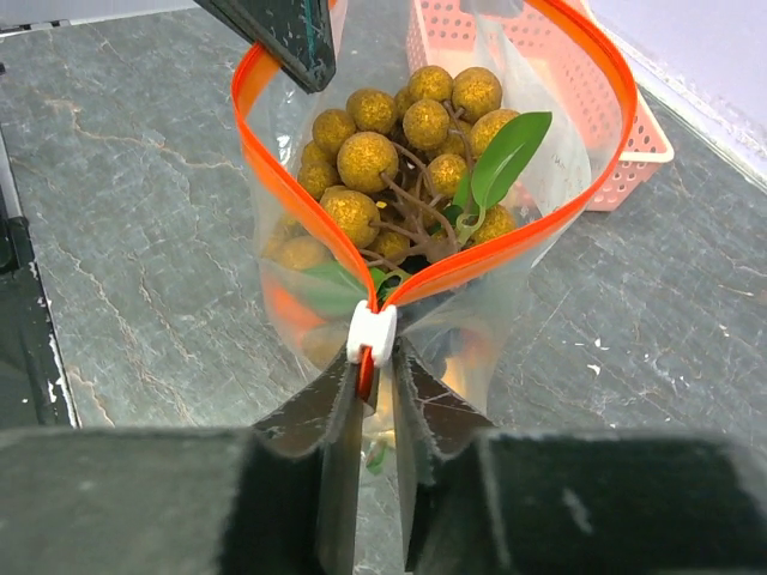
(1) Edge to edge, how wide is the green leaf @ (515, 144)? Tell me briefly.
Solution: 0.016m
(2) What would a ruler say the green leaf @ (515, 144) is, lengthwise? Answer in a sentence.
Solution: It's about 0.040m long.
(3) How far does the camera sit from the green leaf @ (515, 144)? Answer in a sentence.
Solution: It's roughly 0.169m from the lens.
